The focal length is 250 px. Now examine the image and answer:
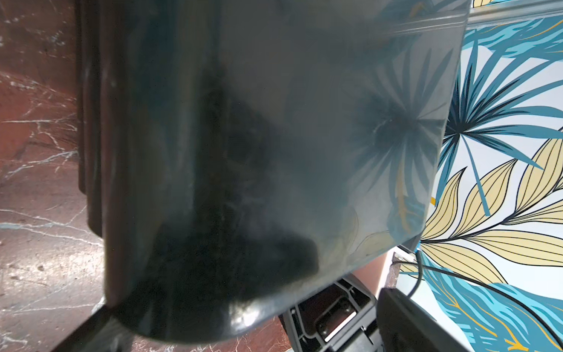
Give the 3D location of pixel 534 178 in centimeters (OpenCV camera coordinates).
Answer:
(54.8, 0.1, 61.5)

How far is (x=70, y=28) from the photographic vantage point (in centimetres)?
15.9

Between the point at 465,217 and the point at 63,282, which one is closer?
the point at 63,282

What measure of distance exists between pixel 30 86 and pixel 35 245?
0.11 metres

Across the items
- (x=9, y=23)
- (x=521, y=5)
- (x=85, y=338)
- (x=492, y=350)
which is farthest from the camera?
(x=492, y=350)

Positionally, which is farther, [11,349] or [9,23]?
[11,349]

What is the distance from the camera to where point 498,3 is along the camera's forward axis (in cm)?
63.2

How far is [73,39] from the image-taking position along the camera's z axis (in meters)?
0.16

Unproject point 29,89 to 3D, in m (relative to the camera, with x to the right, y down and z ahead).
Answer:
(-0.173, -0.055, 0.153)

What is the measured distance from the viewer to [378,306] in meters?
0.10

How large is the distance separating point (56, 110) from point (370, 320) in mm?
267

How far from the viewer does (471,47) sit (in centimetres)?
69.5

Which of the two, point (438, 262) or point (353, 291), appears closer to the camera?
point (353, 291)

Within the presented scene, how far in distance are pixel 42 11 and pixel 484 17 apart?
0.88 m

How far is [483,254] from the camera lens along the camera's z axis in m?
0.68

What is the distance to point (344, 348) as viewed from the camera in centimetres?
18.9

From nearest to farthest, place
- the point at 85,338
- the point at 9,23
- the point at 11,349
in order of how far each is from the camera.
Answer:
the point at 85,338, the point at 9,23, the point at 11,349

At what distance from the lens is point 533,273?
2.020 feet

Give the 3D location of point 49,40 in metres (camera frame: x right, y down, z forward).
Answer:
(-0.161, -0.087, 0.153)

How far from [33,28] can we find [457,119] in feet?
2.78

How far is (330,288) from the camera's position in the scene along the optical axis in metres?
0.20

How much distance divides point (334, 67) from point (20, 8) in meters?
0.20

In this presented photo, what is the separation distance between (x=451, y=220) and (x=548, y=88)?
33.9 cm
